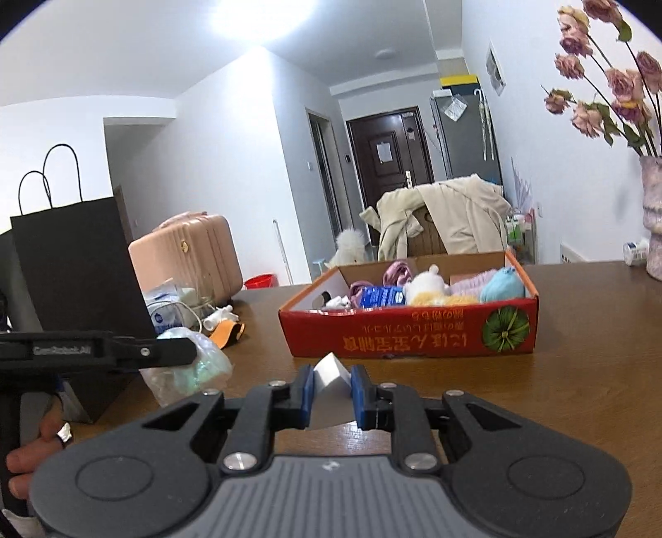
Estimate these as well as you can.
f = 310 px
Guess how far the spot @ (503, 284) is from the lens. (Unit: m)
Looks like 0.317 m.

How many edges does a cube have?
A cube has 12 edges.

I need the actual distance from the spot @ (503, 284) to the wooden table @ (579, 373), not the on-screen one. (Unit: m)
Looks like 0.138 m.

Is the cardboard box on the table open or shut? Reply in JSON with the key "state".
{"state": "open"}

Compare the depth of the surface at (352, 243) and the red box @ (410, 335); which is closer to the camera?
Should be the red box @ (410, 335).

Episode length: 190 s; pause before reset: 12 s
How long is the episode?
The episode is 190 s long.

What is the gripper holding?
The gripper is holding a small white block-like object between its blue-tipped jaws.

Which one is less deep in the scene, the spot @ (383, 296) or the wooden table @ (579, 373)?
The closer one is the wooden table.

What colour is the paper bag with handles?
Black

